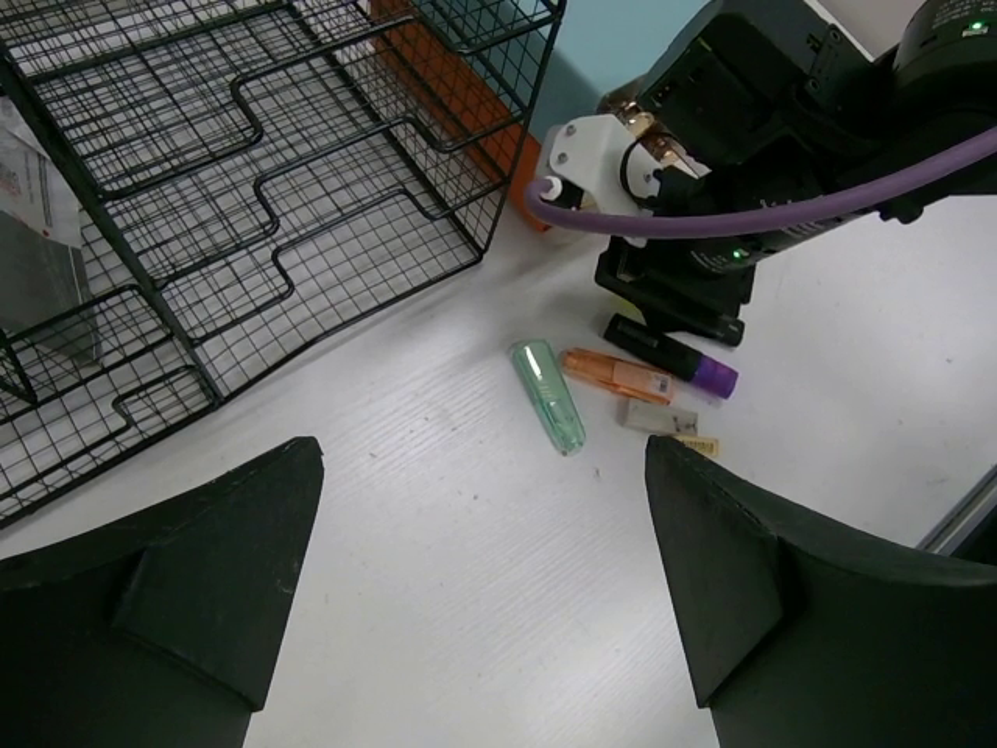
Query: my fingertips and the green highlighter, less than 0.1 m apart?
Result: no
